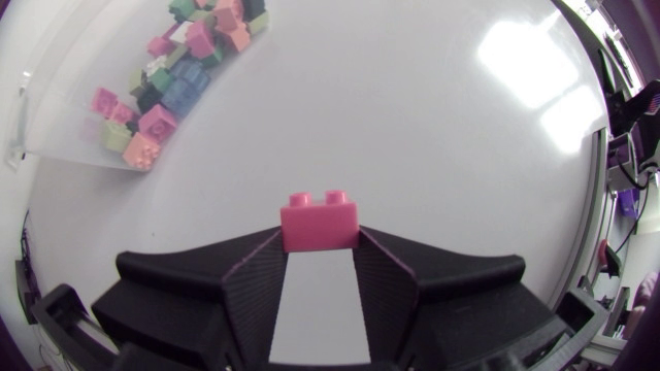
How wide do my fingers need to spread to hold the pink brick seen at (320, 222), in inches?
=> 0.8
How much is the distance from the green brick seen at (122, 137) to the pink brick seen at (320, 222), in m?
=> 0.187
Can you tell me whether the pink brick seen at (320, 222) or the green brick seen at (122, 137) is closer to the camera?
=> pink brick
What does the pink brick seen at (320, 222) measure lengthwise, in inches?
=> 1.3
